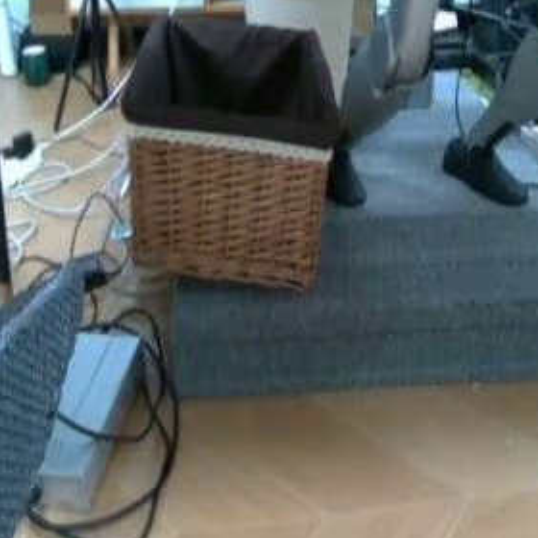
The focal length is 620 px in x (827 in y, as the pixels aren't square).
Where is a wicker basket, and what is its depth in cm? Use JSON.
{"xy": [227, 206], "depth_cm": 95.7}
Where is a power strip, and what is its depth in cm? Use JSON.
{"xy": [104, 367], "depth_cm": 98.8}
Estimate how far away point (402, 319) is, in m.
0.988
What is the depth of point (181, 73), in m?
1.258
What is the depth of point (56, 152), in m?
1.758
